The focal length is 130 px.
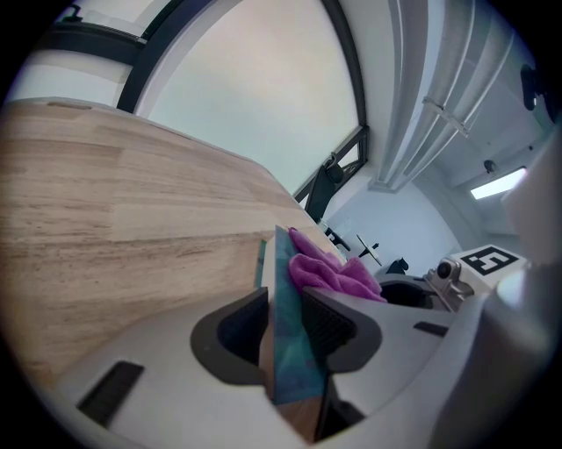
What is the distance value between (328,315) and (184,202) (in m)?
0.179

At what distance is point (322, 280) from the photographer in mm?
103

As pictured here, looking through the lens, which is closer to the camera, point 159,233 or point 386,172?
point 159,233

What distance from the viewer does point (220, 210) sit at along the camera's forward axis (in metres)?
0.174

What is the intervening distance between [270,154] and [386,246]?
3022 mm

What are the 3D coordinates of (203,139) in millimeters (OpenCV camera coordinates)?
(-423, -455, 580)

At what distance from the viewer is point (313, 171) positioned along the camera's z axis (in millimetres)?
1488

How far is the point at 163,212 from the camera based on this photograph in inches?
4.24

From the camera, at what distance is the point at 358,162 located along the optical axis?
1996 mm

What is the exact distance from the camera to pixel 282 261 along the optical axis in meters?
0.126

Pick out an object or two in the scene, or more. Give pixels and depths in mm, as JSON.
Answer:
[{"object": "book", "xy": [293, 338], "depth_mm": 85}, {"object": "cloth", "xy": [330, 274], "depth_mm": 105}]

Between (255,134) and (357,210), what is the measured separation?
2754 mm

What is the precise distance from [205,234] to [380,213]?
3.317 metres

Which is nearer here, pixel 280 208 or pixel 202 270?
pixel 202 270

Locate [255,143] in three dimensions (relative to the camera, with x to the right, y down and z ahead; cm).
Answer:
(-17.4, -54.3, 79.8)

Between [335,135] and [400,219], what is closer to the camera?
[335,135]

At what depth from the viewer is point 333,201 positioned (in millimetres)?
2264

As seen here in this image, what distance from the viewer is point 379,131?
1.097m
